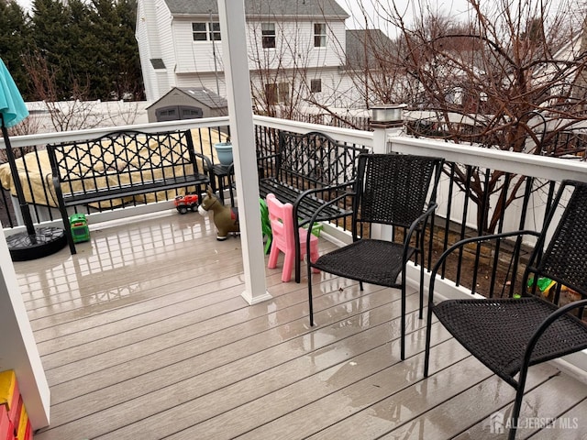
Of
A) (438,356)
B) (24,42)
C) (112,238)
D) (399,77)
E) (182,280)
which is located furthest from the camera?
(24,42)

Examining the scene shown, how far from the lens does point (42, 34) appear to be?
58.4 ft

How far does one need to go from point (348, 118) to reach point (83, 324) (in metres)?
4.82

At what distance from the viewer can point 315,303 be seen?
8.49 feet

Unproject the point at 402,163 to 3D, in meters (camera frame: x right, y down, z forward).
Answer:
(0.62, -0.32, 2.37)

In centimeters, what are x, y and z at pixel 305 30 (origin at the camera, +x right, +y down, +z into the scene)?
(33, -511, 1119)

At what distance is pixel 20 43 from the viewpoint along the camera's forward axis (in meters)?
16.5

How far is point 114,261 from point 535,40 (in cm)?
416

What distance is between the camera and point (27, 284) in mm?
2984

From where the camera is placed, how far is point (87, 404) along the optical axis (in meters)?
1.85

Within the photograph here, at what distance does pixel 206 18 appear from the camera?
557 inches

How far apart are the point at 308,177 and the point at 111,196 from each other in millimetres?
1763

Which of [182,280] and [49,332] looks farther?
[182,280]

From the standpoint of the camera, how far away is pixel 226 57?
6.97 ft

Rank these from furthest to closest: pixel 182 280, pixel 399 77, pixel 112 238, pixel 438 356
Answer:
pixel 399 77 > pixel 112 238 > pixel 182 280 > pixel 438 356

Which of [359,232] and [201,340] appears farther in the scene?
[359,232]

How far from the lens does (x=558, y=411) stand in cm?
168

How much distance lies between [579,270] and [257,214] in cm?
160

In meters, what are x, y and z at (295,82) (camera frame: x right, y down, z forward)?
(0.04, -2.57, 7.71)

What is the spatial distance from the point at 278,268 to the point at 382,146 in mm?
1152

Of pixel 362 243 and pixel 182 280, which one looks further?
pixel 182 280

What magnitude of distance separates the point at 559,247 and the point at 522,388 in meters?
0.67

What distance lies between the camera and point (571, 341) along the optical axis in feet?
4.62
